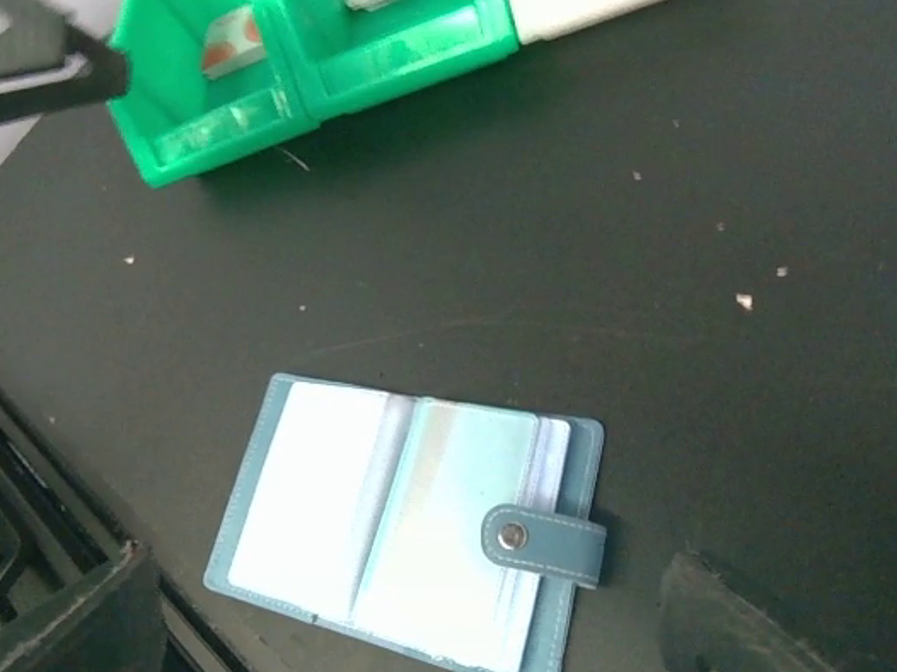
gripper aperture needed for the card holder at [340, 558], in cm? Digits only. 10.0
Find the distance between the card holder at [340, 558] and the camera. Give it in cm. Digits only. 27.5
